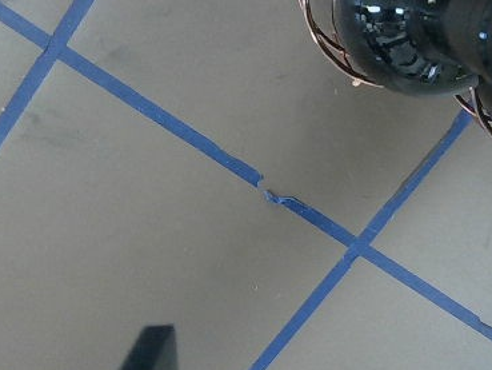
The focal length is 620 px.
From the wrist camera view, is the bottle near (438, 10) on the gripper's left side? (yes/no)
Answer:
No
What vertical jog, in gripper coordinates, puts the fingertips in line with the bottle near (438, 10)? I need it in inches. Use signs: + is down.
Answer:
-3.5
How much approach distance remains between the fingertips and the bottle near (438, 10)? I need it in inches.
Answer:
3.2
